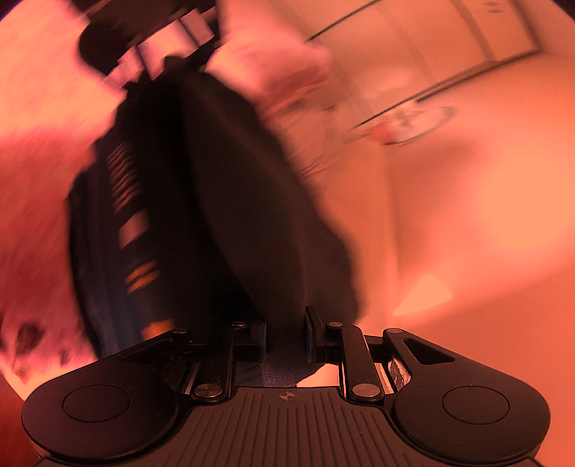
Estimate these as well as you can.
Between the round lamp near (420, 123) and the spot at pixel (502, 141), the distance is 70 centimeters.
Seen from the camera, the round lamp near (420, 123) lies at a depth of 143 centimeters.
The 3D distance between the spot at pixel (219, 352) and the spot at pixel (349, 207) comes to 89 centimeters.
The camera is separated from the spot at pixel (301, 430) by 5 centimeters.
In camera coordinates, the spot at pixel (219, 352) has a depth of 8 centimeters.
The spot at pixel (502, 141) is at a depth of 82 centimeters.
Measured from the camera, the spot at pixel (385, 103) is 187 centimeters away.
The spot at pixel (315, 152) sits 100 centimeters from the camera.
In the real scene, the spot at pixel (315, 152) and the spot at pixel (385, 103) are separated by 138 centimeters, point to point.
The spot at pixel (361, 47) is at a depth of 163 centimeters.
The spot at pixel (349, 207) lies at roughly 92 centimeters from the camera.
